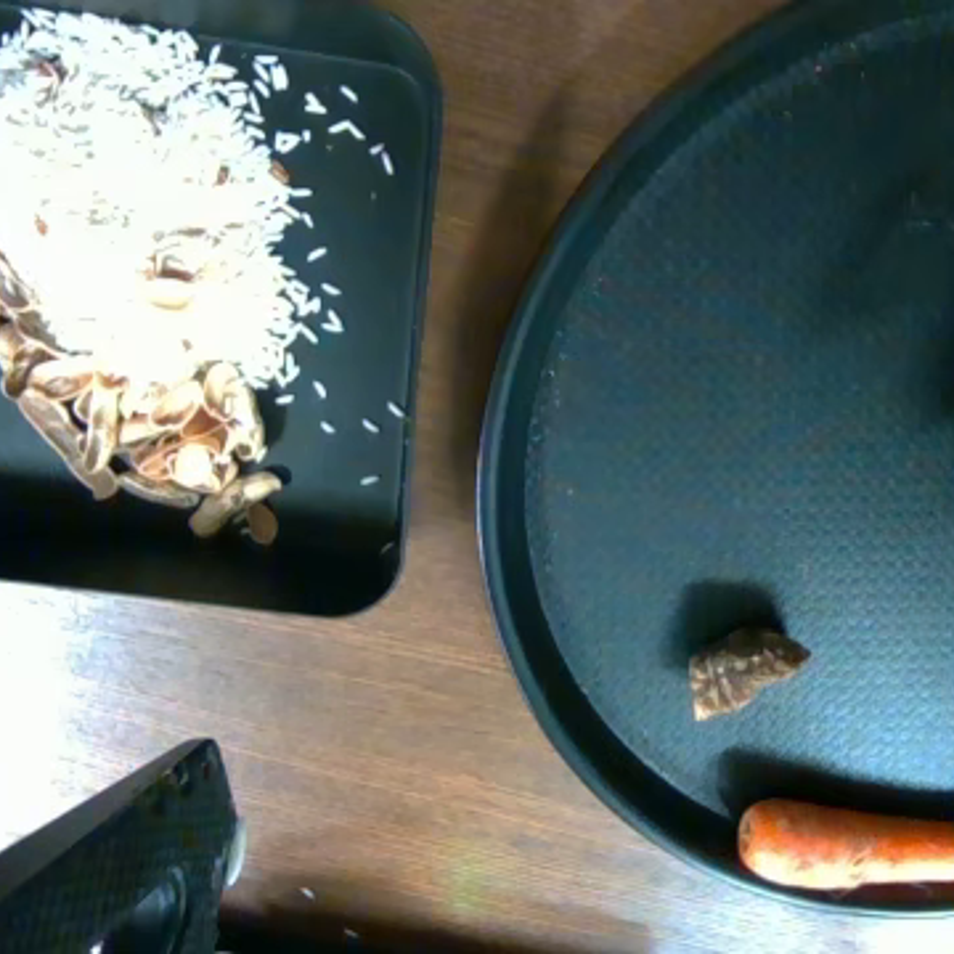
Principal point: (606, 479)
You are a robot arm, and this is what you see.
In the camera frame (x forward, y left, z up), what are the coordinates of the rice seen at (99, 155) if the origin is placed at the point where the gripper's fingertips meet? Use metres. 0.173, 0.158, 0.136
